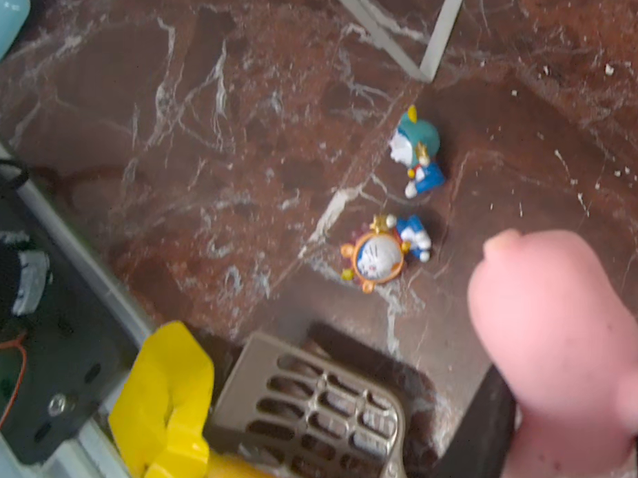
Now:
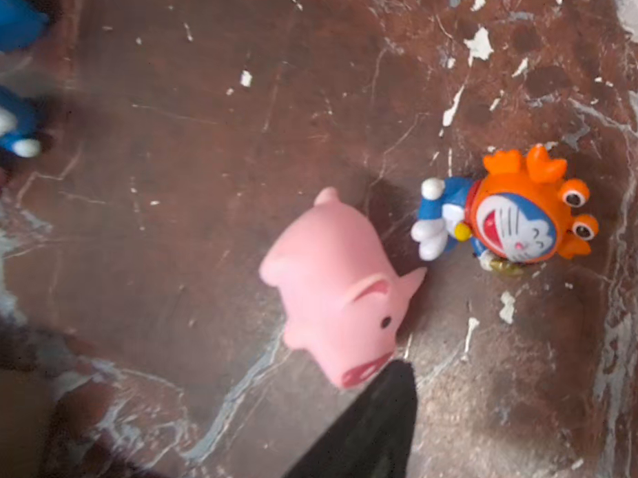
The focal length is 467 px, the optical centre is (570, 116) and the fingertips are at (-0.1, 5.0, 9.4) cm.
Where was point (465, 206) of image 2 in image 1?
out of view
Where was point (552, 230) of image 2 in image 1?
out of view
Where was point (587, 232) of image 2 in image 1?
out of view
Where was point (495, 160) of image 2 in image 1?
out of view
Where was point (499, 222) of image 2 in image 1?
out of view
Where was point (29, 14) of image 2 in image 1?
[441, 177]
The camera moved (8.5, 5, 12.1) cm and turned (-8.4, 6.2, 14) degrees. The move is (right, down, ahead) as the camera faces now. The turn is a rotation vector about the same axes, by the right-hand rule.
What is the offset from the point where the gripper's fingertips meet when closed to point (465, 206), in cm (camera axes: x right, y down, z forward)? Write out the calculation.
In image 1: out of view, so can't triangulate
Estimated depth ≈ 13.5 cm
Right of the camera = (x − centre x) × depth / focal length = (465 − 570) × 13.5 / 467 = -3.0 cm
Down from the camera = (y − centre y) × depth / focal length = (206 − 116) × 13.5 / 467 = 2.6 cm
From the fingertips = (right, down, depth) − fingertips = (-3.0, 2.6, 13.5) − (-0.1, 5.0, 9.4) = (-2.9, -2.4, 4.1) cm
Between the fingers? no
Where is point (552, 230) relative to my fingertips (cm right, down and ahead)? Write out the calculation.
In image 1: out of view, so can't triangulate
Estimated depth ≈ 12.7 cm
Right of the camera ≈ -0.5 cm
Down from the camera ≈ 2.9 cm
From the fingertips = (right, down, depth) − fingertips = (-0.5, 2.9, 12.7) − (-0.1, 5.0, 9.4) = (-0.4, -2.1, 3.3) cm
Between the fingers? no
